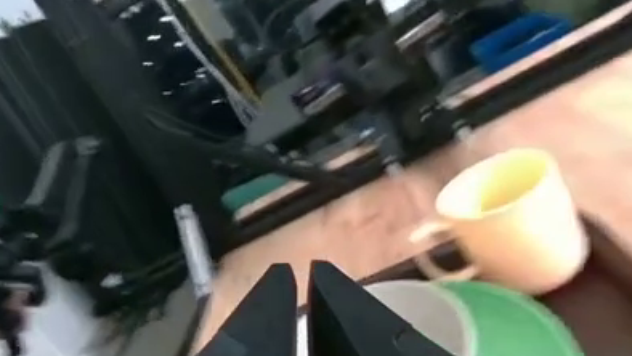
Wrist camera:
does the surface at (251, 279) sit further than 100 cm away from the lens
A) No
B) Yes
A
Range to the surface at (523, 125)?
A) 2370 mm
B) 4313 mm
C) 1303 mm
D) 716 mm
D
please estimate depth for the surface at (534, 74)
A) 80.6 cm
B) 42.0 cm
A
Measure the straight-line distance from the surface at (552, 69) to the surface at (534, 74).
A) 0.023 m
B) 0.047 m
A
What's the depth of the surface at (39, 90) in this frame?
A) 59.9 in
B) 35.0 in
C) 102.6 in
C
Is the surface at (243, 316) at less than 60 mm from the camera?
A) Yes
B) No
B
